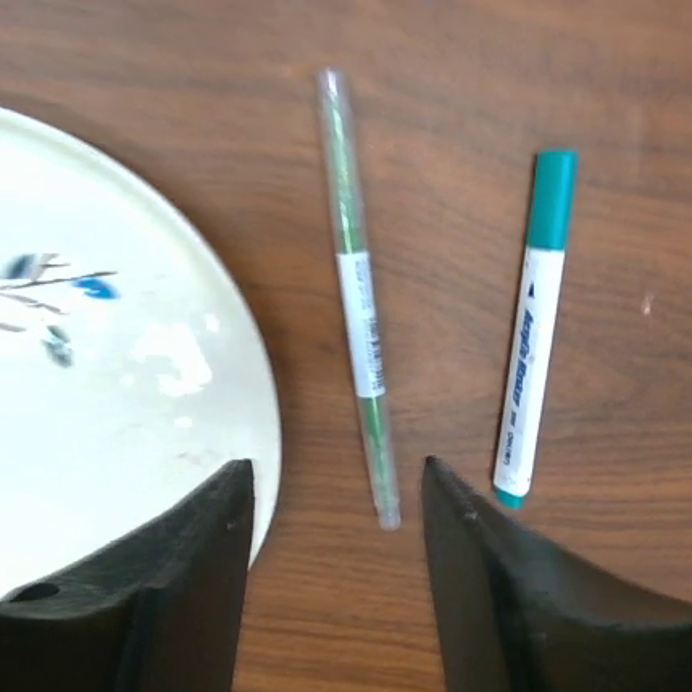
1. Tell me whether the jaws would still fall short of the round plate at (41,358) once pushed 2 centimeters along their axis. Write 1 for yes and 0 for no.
1
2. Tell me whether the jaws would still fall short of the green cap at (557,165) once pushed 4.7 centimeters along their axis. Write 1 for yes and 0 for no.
1
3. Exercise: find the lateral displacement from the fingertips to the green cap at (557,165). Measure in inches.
2.7 inches right
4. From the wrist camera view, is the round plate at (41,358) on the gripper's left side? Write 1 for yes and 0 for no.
1
